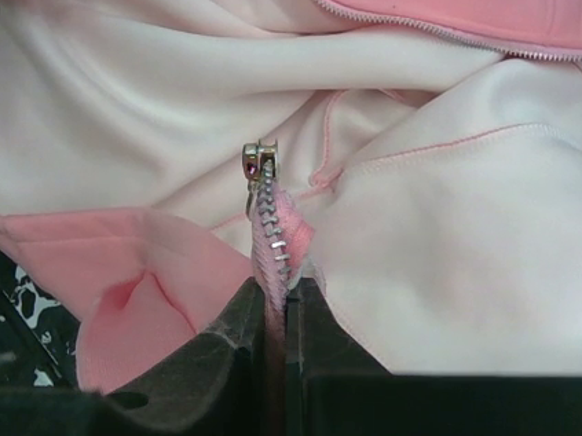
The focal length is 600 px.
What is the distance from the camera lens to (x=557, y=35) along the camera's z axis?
337 mm

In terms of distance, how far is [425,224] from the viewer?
0.321 meters

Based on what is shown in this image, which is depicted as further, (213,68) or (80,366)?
(213,68)

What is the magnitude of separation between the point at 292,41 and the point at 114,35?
0.333ft

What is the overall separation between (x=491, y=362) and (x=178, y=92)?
226 mm

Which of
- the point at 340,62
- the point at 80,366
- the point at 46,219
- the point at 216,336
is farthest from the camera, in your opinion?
the point at 340,62

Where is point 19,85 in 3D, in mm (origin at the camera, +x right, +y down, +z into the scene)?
(-161, -78, 358)

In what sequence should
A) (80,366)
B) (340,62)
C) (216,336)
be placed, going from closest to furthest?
(216,336) < (80,366) < (340,62)

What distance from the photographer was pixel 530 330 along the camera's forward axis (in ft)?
0.960

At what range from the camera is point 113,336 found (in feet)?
0.895

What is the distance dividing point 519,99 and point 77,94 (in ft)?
0.814

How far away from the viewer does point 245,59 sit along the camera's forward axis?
0.336 meters

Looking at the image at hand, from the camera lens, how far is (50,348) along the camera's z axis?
372mm

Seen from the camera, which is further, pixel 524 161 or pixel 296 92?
pixel 296 92

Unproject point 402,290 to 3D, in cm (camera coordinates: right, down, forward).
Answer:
(6.0, 3.9, 31.8)

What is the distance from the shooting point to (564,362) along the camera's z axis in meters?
0.285

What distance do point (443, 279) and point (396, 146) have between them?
79mm

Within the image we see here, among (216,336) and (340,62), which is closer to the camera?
(216,336)

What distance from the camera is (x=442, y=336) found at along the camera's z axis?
0.306 m

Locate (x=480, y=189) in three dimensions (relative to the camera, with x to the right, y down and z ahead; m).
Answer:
(0.101, -0.015, 0.314)

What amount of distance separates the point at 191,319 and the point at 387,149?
156mm

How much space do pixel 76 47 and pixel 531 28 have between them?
0.260m

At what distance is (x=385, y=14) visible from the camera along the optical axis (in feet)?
1.077
